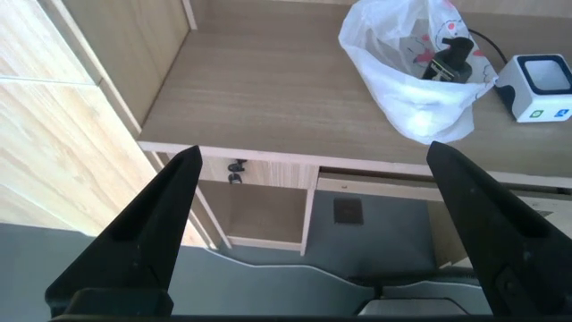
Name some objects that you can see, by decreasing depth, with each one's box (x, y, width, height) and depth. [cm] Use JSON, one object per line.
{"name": "white plastic bag", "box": [339, 0, 158, 144], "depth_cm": 65.1}
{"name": "black plastic bottle pump", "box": [422, 38, 52, 45], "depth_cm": 47.3}

